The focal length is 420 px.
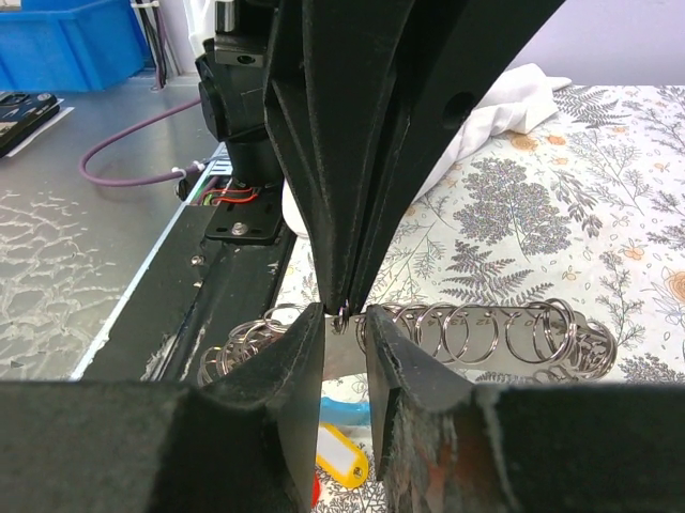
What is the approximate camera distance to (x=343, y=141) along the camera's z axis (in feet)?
0.337

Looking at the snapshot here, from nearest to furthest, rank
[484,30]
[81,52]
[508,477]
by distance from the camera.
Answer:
[508,477]
[484,30]
[81,52]

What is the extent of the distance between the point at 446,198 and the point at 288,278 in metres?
0.182

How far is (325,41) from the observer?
0.082 metres

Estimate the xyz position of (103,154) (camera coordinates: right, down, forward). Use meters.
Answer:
(-0.311, -0.137, 0.532)

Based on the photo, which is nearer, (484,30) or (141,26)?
(484,30)

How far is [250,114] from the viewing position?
36.0 cm

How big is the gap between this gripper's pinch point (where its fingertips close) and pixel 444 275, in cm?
22.2

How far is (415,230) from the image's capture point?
0.395 m

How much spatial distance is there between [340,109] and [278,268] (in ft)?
0.941

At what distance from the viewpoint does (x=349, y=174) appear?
0.360ft

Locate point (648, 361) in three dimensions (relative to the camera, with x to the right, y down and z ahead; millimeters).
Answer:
(210, 70, 288)

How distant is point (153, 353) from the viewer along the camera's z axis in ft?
1.030

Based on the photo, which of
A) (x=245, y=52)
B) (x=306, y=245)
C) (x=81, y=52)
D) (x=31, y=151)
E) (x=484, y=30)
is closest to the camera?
(x=484, y=30)

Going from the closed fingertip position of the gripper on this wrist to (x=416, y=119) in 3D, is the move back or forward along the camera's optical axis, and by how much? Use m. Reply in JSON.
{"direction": "back", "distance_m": 0.049}

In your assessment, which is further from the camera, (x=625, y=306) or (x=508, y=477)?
(x=625, y=306)

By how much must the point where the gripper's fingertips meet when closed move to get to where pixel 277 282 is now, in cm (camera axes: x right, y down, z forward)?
(-5.8, 0.0, 21.3)

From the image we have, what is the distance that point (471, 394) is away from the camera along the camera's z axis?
35 mm

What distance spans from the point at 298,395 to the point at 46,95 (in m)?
0.755

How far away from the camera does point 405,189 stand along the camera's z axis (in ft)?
0.381

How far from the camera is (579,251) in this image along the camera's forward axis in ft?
1.191

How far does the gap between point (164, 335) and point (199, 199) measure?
0.178 metres

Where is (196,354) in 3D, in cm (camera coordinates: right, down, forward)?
(-11.3, 7.1, 31.6)

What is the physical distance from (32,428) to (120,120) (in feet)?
2.214

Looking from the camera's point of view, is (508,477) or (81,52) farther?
(81,52)

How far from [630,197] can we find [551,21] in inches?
12.41

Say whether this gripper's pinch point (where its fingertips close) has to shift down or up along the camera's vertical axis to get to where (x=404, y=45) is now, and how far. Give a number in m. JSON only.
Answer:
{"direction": "up", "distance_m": 0.068}
